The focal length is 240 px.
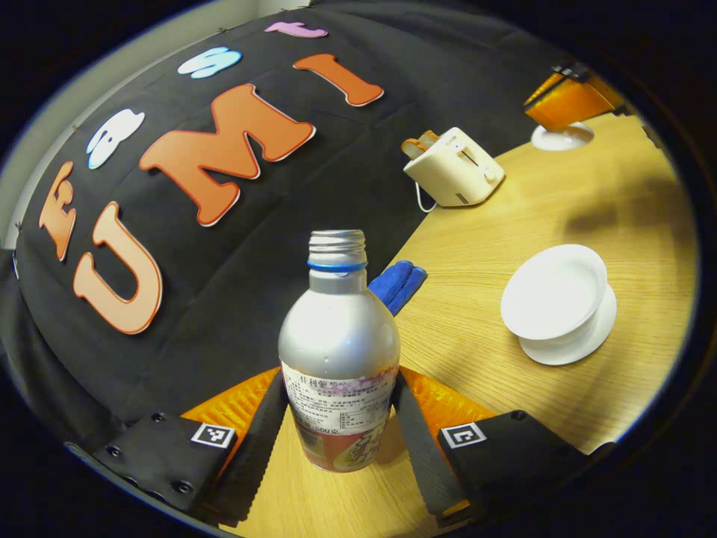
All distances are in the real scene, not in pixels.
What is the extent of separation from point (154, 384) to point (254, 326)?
39.4cm

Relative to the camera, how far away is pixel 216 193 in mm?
494

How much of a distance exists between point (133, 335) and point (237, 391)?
0.607 metres

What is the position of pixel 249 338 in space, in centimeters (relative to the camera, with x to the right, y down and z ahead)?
(-28.9, 21.3, 56.7)

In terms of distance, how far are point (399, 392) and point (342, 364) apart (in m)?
0.053

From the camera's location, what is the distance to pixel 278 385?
12.2 centimetres

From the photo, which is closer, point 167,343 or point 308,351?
point 308,351

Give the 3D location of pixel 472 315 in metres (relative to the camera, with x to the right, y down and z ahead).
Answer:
(0.153, 0.069, 0.289)

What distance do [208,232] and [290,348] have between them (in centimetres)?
53.3

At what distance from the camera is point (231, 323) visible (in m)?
0.539

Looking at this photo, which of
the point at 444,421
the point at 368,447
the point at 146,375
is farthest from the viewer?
the point at 146,375

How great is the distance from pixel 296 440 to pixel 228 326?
1.209 feet

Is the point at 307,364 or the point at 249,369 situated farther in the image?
the point at 249,369

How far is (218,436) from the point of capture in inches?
2.24

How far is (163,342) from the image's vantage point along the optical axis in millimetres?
441

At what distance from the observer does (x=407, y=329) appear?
38.2 centimetres

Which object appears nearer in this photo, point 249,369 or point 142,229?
point 142,229

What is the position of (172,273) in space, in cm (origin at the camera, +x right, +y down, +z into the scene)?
(-45.3, 0.9, 46.1)

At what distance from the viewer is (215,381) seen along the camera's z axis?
0.516 meters

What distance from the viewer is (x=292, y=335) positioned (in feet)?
0.364

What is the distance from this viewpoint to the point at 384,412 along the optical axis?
0.399 ft

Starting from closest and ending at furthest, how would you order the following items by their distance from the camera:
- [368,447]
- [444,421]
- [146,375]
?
1. [444,421]
2. [368,447]
3. [146,375]

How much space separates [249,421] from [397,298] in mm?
413
